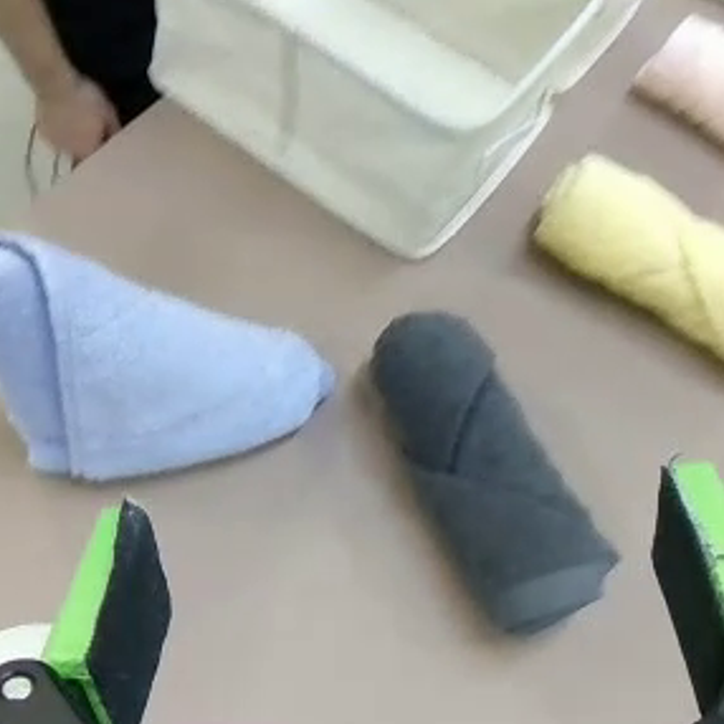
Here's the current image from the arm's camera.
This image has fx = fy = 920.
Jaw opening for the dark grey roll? 8.2cm
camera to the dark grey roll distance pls 51.5cm
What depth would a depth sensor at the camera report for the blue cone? 46.4cm
